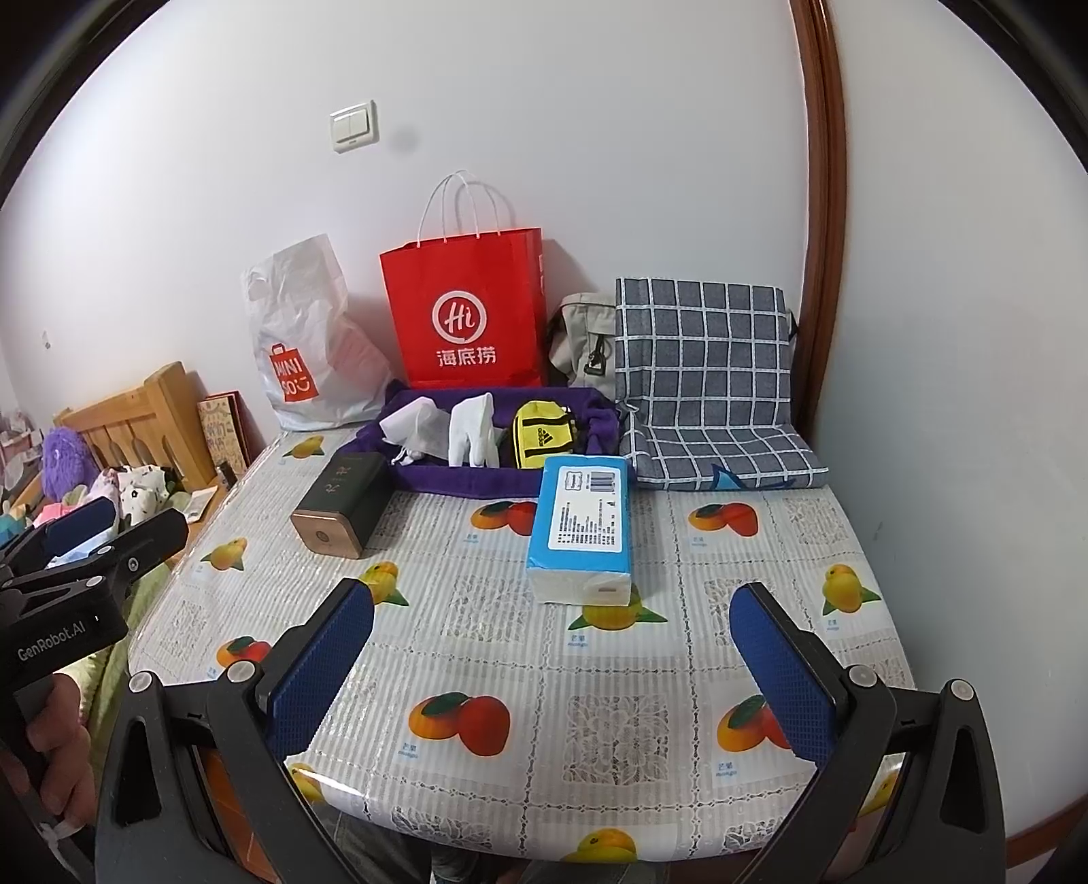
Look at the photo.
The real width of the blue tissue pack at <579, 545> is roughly 88 mm.
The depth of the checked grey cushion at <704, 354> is 545 mm.
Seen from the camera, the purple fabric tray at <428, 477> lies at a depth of 498 mm.
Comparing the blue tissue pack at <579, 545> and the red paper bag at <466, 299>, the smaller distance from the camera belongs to the blue tissue pack.
